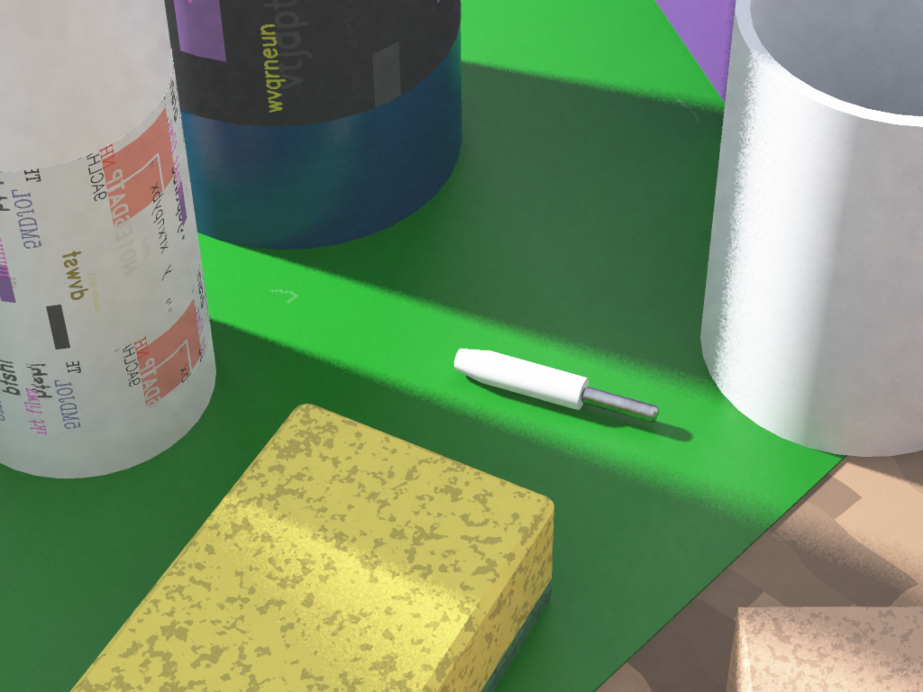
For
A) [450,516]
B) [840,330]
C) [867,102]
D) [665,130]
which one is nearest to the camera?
[450,516]

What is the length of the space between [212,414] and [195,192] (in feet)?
0.211

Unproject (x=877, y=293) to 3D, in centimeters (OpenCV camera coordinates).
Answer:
(8.7, -1.1, 42.2)

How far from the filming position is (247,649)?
0.384m

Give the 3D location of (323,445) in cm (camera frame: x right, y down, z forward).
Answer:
(-2.9, 2.1, 41.9)

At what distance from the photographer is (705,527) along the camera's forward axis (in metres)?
0.445

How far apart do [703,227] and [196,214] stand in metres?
0.128

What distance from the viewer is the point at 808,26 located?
453 millimetres

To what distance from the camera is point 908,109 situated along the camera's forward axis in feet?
1.548

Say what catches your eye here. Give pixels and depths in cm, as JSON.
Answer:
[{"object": "plug", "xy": [546, 383], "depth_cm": 46.6}]

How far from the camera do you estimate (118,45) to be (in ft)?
1.274

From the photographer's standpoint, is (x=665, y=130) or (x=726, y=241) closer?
(x=726, y=241)

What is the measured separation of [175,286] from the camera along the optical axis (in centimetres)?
43.7

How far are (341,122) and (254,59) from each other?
1.12 inches

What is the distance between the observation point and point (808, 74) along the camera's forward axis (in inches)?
18.25

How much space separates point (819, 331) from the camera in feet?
1.427

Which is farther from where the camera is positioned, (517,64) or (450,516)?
(517,64)

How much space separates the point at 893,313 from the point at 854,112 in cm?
5.3
